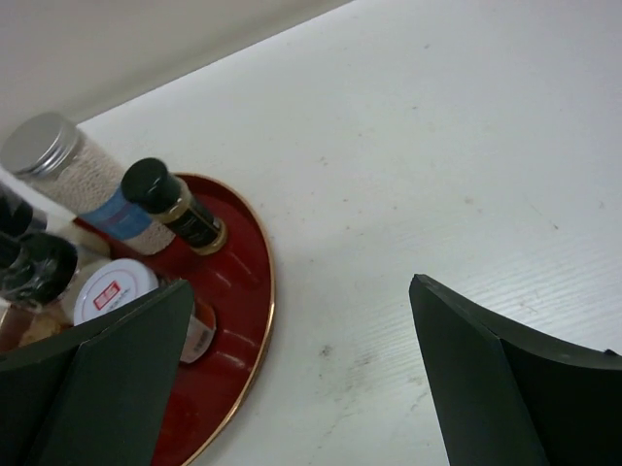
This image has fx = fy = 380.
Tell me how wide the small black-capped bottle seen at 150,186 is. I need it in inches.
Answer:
1.4
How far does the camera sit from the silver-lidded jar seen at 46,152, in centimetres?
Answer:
27.1
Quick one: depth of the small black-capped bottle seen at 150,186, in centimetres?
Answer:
28.7
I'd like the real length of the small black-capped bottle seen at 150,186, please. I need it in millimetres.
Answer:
108
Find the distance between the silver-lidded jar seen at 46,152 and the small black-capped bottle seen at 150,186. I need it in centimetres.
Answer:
7.4
